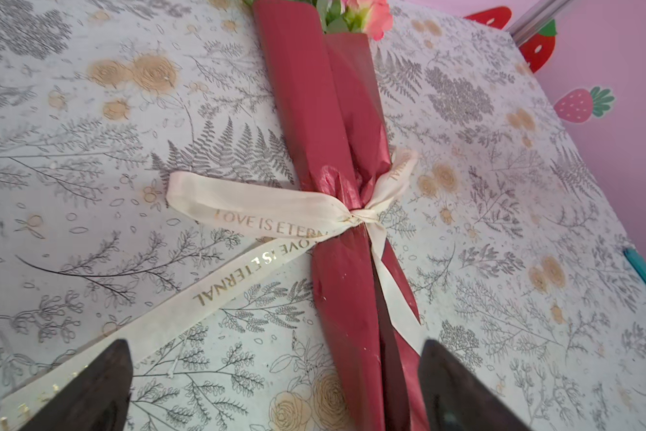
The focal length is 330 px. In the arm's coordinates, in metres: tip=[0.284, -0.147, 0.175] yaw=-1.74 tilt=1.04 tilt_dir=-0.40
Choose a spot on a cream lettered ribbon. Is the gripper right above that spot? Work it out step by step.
Cream lettered ribbon: at (298, 217)
Going straight down, the gripper lands at: (187, 370)
Offset right in the image ≈ 0.074 m
Offset up in the image ≈ 0.105 m
Image right, in the arm's axes = (cos(yaw), sin(yaw)) = (cos(-1.74), sin(-1.74)) = (-0.168, -0.986)
Image up, in the arm's axes = (-sin(yaw), cos(yaw)) = (0.986, -0.168)
Move = offset right * image right + offset up * image up = 0.074 * (-0.168, -0.986) + 0.105 * (0.986, -0.168) = (0.091, -0.091) m
Goal = tip + move = (0.284, -0.147) + (0.091, -0.091) = (0.375, -0.238) m
Distance to move = sqrt(0.091^2 + (-0.091)^2) = 0.129 m
Lined up (within 0.02 m)? 0.129 >= 0.02, so no
